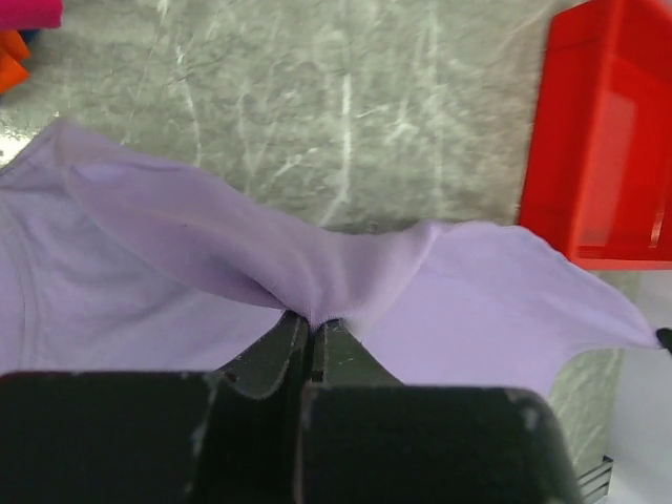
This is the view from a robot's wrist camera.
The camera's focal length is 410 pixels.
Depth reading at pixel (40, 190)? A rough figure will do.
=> Maybe 0.23 m.
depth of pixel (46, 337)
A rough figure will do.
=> 0.25 m or so.
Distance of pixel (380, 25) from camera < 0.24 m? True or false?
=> False
